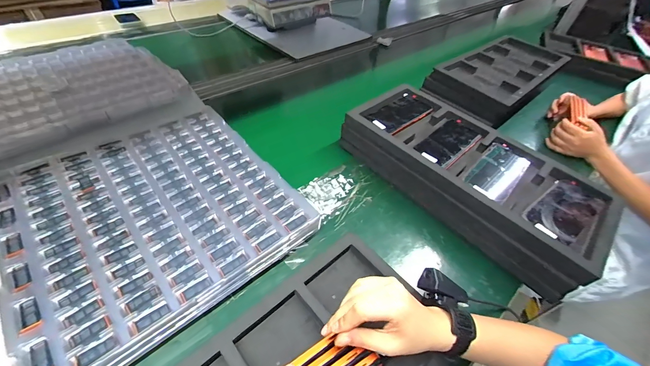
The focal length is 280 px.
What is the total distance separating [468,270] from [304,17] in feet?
3.668

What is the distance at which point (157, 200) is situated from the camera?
470mm

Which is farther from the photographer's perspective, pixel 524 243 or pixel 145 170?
pixel 145 170

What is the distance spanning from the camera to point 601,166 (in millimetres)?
691

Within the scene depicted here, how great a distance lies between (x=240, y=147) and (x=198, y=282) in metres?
0.279

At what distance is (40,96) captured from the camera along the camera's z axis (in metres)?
0.617

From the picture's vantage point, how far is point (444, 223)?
536mm

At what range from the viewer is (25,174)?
1.570ft

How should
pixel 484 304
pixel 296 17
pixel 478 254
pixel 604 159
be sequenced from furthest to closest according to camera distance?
pixel 296 17
pixel 604 159
pixel 478 254
pixel 484 304

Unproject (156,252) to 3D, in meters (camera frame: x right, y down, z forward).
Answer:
(-0.239, 0.098, 0.404)

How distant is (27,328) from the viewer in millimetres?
325

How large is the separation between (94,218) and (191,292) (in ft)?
0.670

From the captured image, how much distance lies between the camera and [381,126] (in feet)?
1.987

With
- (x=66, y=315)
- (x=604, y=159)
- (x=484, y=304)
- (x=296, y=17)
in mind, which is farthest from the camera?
(x=296, y=17)

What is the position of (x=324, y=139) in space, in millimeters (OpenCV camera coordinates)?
(-1, -200, 1300)

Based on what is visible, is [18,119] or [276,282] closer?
[276,282]

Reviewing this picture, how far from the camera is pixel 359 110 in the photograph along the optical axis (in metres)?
0.613

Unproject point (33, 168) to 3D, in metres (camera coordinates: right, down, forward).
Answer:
(-0.502, -0.026, 0.490)

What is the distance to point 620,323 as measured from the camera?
3.315 ft

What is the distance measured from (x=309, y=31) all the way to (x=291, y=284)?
1.134 m

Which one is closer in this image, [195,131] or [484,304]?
[484,304]

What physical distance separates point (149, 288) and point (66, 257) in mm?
131

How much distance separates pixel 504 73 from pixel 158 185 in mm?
982
